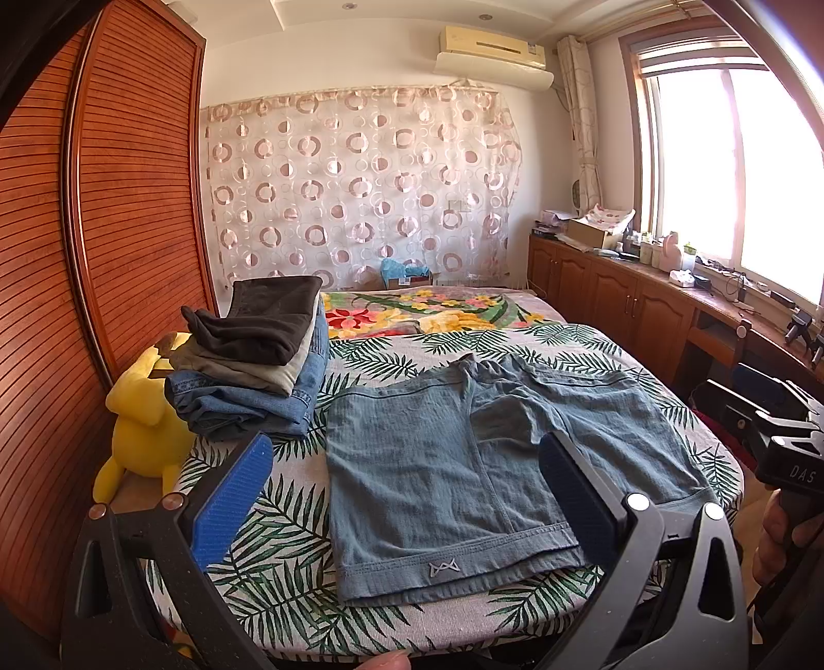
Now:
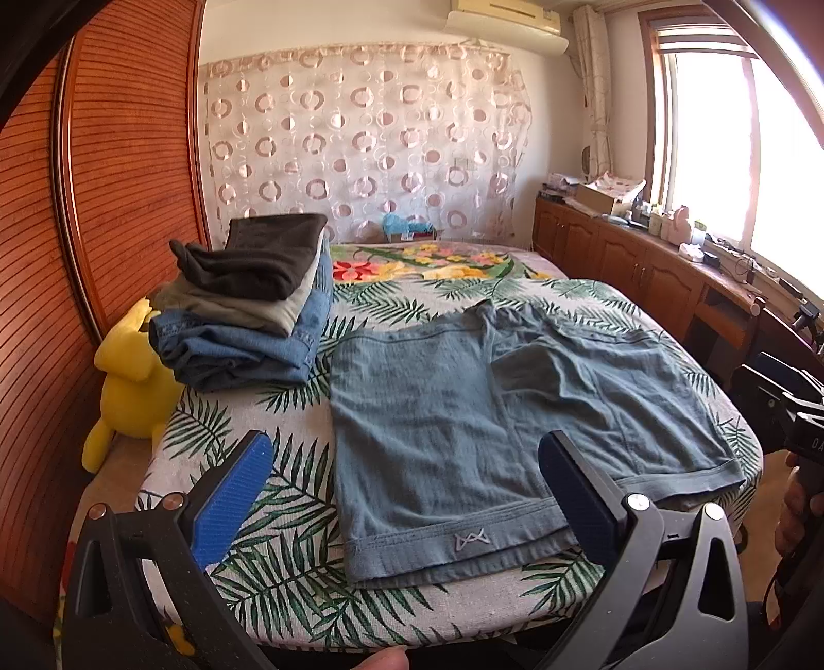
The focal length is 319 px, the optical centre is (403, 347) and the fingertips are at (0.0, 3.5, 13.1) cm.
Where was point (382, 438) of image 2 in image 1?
[370, 484]
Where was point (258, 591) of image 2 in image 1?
[264, 608]
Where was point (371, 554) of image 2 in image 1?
[358, 578]
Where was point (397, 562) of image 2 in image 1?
[380, 585]
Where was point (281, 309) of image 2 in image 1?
[282, 373]
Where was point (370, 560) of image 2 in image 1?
[357, 583]
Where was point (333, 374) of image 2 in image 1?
[329, 428]
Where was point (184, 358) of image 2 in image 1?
[198, 413]
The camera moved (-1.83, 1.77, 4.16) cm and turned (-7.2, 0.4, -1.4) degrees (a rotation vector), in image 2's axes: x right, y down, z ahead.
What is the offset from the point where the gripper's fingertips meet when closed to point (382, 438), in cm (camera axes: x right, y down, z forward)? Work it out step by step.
Match in image 1: (370, 484)
Lens distortion: too large to triangulate
Estimated depth ≈ 23.4 cm
Right of the camera ≈ -1.6 cm
Down from the camera ≈ 6.9 cm
Offset = (right, down, depth) − fingertips = (-1.6, 6.9, 23.4) − (0.0, 3.5, 13.1) = (-1.6, 3.4, 10.3) cm
Would the fingertips close on that exact spot? no
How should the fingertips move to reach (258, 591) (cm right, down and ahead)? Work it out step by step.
Match in image 1: (264, 608)
Lens distortion: too large to triangulate
Estimated depth ≈ 13.8 cm
Right of the camera ≈ -9.0 cm
Down from the camera ≈ 15.1 cm
Offset = (right, down, depth) − fingertips = (-9.0, 15.1, 13.8) − (0.0, 3.5, 13.1) = (-9.0, 11.6, 0.7) cm
Would the fingertips close on that exact spot? no
